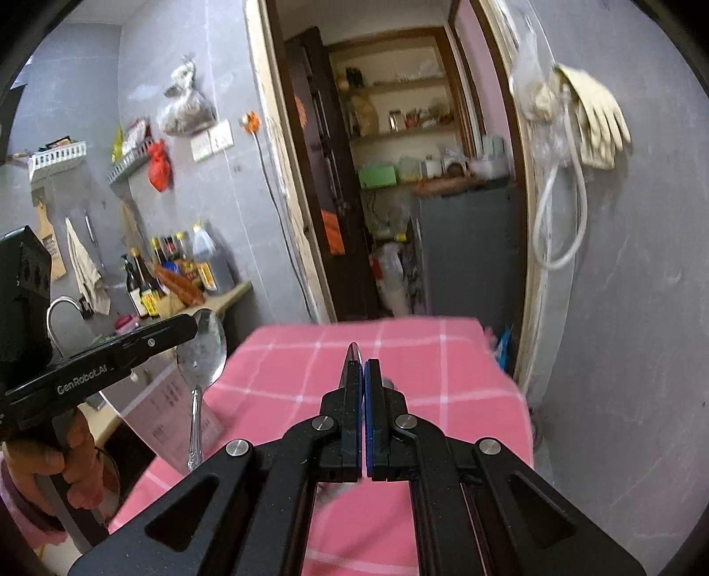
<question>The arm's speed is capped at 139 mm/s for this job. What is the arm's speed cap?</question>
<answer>The arm's speed is capped at 139 mm/s.</answer>
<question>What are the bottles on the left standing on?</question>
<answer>A counter along the wall</answer>
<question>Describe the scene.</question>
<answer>A pink cloth with pale lines covers a surface in a grey-walled room, with black gripper jaws in front. On the left, a hand holds a black device beside a shiny spoon, near a counter with bottles. An open doorway behind shows shelves of household items, and pale gloves and a white hose hang on the right.</answer>
<question>The shiny steel spoon seen at (x=202, y=350): less than 300 mm from camera? Answer in JSON.</question>
<answer>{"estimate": true}</answer>
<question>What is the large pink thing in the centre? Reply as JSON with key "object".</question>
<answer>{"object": "checked cloth"}</answer>
